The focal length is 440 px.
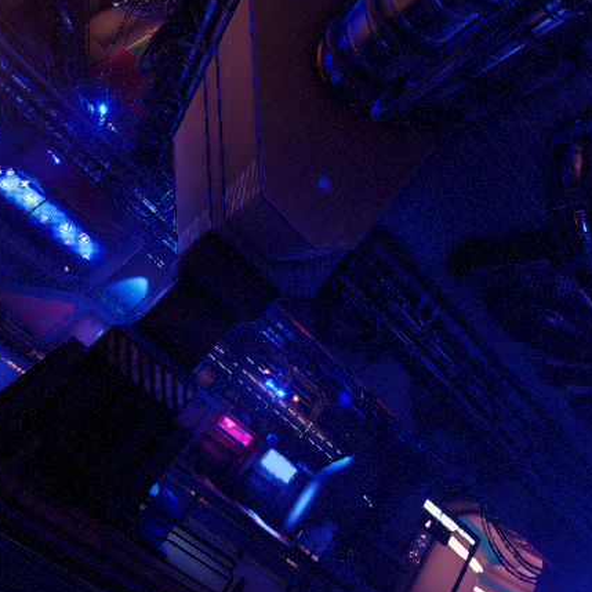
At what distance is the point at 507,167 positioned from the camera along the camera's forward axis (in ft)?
36.9

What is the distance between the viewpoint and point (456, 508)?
39.5m

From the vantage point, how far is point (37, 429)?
11.1 metres

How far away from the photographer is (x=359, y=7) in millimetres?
8516

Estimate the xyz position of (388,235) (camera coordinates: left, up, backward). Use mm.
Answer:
(-3766, 2467, -17393)

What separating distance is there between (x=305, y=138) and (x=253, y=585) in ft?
48.3

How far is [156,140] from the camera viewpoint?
28.5 m

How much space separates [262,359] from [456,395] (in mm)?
30102

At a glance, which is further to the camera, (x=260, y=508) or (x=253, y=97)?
(x=260, y=508)

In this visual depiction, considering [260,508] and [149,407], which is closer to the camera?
[149,407]

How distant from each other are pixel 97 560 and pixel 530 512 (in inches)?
917

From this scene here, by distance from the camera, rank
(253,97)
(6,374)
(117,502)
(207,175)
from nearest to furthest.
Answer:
(253,97) → (117,502) → (207,175) → (6,374)

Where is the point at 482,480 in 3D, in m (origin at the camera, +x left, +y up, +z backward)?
(-9.70, -9.51, -22.53)

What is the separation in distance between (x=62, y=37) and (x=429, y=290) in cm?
3825

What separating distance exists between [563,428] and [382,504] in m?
24.0

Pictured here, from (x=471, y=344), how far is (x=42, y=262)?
1374 inches

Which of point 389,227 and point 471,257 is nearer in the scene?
point 471,257

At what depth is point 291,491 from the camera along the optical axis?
39.6m

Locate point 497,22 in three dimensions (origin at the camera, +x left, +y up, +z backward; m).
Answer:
(-2.92, 3.95, -5.98)

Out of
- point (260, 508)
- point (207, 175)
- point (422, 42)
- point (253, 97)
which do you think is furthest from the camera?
point (260, 508)

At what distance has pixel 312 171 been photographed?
9.93 metres

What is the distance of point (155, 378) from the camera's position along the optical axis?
41.7ft

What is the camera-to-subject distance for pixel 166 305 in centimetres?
1338
